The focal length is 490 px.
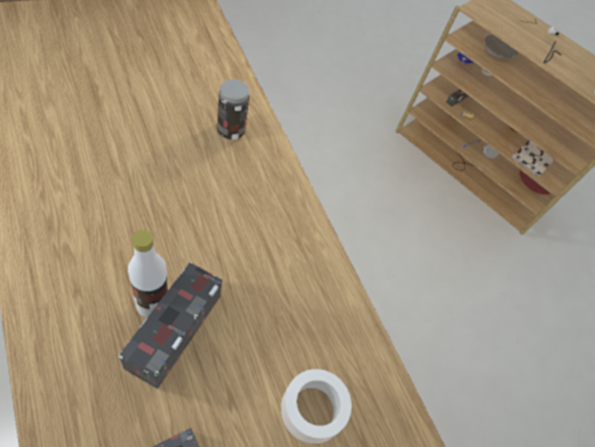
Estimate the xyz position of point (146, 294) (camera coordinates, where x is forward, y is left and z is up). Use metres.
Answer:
(0.818, 0.252, -0.119)

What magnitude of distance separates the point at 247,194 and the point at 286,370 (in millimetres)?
402

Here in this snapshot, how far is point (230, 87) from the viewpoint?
1090 millimetres

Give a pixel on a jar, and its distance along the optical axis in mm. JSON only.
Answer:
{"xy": [233, 108], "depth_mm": 1091}

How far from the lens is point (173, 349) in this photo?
2.633 ft

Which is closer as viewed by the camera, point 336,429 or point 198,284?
point 336,429

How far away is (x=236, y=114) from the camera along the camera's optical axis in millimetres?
1108

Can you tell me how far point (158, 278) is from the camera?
0.793 meters

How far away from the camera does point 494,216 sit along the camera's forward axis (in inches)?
91.18

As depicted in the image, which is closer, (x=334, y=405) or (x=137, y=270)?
(x=137, y=270)

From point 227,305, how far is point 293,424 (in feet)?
0.846

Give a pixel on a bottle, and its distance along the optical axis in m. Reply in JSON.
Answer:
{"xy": [146, 273], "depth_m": 0.774}

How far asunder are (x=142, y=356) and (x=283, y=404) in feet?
0.816

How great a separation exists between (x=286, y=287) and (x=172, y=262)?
0.758 ft

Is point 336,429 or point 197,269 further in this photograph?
point 197,269

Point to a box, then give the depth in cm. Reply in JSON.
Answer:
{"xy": [170, 326], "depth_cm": 82.3}

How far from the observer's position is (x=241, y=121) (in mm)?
1135

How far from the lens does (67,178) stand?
1.036 metres

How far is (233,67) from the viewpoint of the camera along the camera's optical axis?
4.334ft

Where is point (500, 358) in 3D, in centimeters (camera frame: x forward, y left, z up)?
(190.9, -78.8, -52.4)
